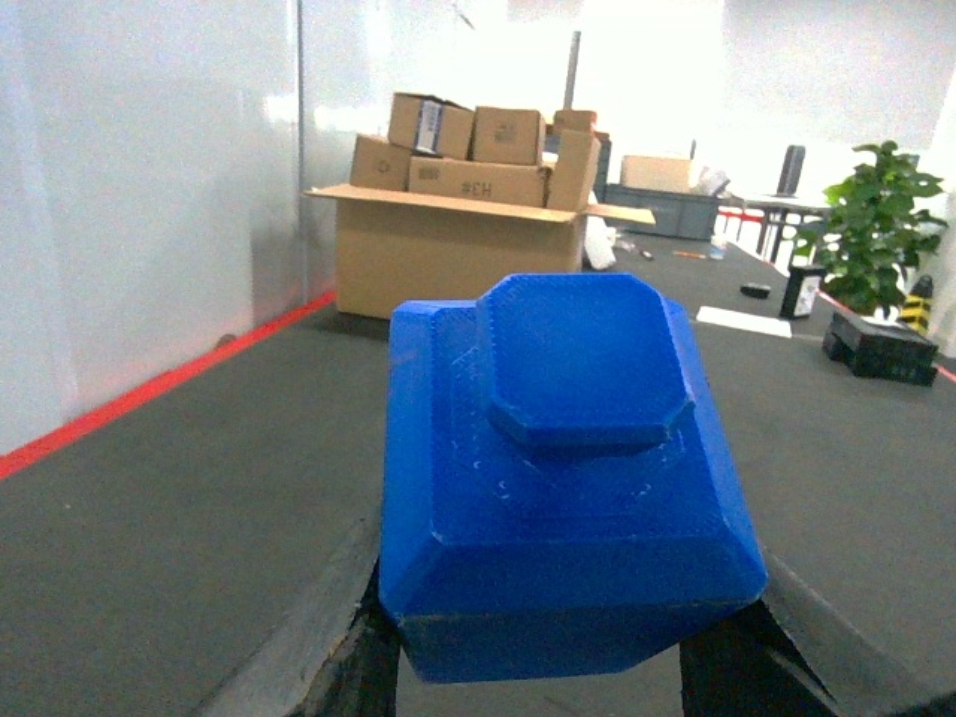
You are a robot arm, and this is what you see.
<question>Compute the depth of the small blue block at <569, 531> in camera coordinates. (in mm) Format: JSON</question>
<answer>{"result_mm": 68}</answer>
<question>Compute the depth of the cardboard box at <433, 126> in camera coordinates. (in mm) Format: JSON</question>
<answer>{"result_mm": 1123}</answer>
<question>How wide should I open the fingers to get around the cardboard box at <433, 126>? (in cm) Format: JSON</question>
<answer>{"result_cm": 9.7}</answer>
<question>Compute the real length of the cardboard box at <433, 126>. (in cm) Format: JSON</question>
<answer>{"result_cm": 15.3}</answer>
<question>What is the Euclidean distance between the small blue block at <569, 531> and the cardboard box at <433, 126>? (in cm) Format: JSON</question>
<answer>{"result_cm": 116.5}</answer>
